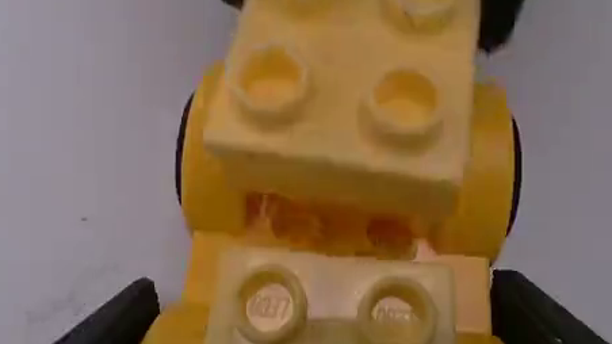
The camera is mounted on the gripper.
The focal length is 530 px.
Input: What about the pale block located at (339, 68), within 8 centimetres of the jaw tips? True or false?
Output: true
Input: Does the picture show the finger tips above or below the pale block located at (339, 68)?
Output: below
